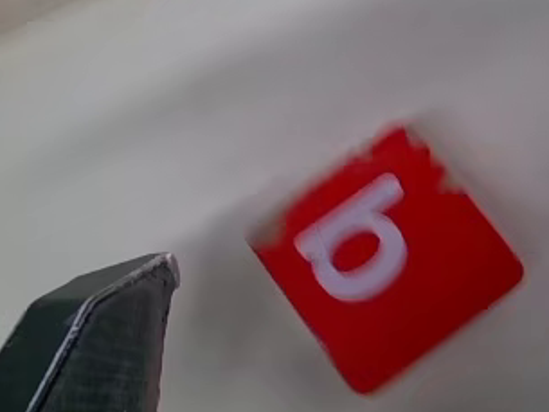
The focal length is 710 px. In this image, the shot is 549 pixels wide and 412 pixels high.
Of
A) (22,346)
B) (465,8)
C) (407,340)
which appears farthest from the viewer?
(465,8)

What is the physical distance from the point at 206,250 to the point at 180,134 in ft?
0.07

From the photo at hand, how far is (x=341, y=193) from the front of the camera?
0.354 ft

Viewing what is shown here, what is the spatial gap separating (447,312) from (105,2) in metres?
0.08

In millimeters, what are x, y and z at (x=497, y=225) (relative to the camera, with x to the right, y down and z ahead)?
(36, 3, 111)

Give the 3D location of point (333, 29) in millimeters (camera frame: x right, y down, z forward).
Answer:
(11, -31, 126)

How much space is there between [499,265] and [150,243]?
0.184ft

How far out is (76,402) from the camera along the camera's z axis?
7.0 cm

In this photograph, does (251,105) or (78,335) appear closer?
(78,335)

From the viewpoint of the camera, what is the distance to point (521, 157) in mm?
114

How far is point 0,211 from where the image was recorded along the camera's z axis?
125mm

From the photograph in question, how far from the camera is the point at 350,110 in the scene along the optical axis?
12.1 cm

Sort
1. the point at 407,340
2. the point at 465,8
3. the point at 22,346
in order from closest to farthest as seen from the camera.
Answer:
the point at 22,346, the point at 407,340, the point at 465,8

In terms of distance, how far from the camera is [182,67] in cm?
12.8

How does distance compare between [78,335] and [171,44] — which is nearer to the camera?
[78,335]

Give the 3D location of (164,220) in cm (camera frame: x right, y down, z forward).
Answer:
(-1.8, 0.2, 12.1)

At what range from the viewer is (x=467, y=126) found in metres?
0.12

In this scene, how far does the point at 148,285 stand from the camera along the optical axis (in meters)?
0.09

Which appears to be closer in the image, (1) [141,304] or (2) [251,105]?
(1) [141,304]

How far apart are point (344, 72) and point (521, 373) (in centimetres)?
5.8

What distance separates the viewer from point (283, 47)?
0.416ft

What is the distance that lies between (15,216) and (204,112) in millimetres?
36

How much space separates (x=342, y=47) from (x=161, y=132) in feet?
0.11
